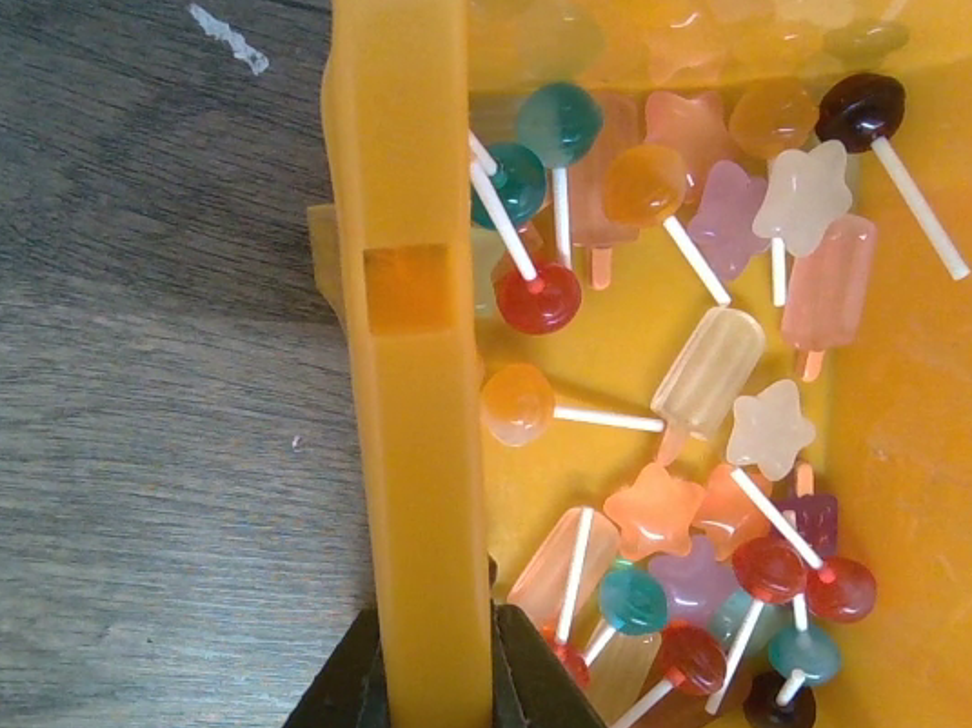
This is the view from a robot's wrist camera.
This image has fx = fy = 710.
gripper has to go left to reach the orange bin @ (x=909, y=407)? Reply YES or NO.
NO
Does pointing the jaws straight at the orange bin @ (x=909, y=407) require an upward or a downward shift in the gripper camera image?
up
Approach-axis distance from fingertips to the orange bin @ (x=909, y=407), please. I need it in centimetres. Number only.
5.1
